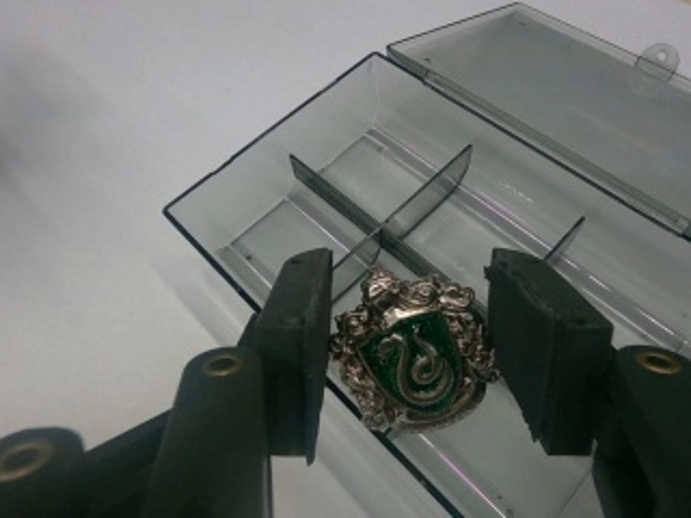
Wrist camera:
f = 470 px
camera depth of the crest badge (inches) = 3.4
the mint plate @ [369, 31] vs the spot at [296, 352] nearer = not in view
nearest pick (the spot at [590, 383], the spot at [486, 46]) = spot at [590, 383]
the spot at [527, 33] range from camera (inches) = 10.8
